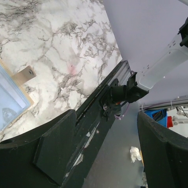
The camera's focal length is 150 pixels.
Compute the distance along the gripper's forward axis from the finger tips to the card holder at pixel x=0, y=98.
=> approximately 7.4 centimeters
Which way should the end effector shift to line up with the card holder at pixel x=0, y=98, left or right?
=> left
